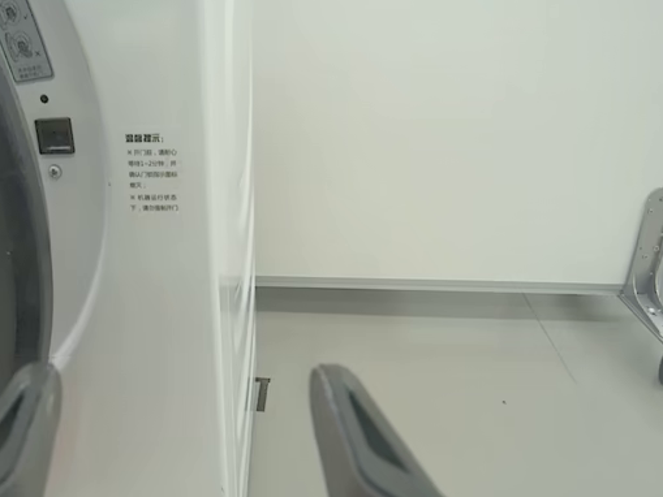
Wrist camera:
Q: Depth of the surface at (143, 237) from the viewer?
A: 379 mm
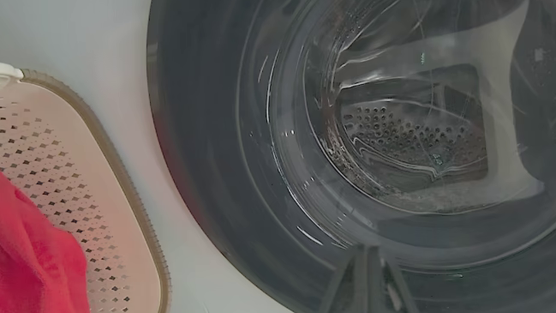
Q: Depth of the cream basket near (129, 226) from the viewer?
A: 464 mm
